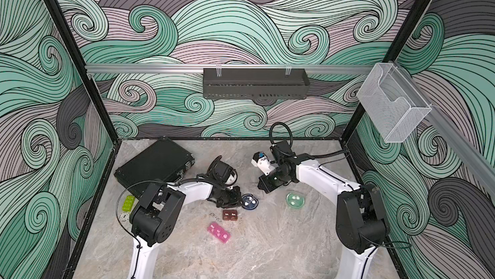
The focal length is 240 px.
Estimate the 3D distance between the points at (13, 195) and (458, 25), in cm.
134.5
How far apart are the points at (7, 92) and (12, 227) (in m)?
0.366
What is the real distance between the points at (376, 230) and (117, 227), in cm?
84.4
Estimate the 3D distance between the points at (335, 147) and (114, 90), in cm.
108.1
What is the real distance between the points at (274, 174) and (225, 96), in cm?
42.9
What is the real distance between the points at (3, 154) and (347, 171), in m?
1.253
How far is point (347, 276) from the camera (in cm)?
60.4
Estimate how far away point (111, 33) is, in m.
0.887
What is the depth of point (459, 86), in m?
0.683
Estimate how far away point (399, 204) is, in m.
0.915
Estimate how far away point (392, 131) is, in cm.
80.7
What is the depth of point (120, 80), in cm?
103.5
